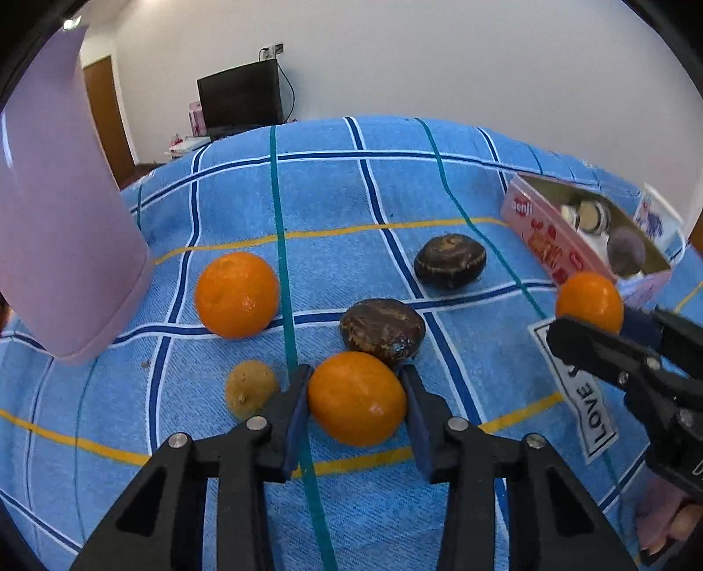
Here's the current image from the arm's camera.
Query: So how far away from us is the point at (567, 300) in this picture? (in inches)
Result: roughly 3.4 inches
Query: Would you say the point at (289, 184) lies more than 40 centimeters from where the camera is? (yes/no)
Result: no
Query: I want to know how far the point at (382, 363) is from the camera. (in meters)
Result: roughly 0.107 meters
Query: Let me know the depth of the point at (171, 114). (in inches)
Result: roughly 67.8 inches
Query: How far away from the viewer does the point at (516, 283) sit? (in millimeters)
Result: roughly 167 millimeters
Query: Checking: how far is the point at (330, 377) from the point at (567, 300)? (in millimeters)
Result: roughly 101 millimeters
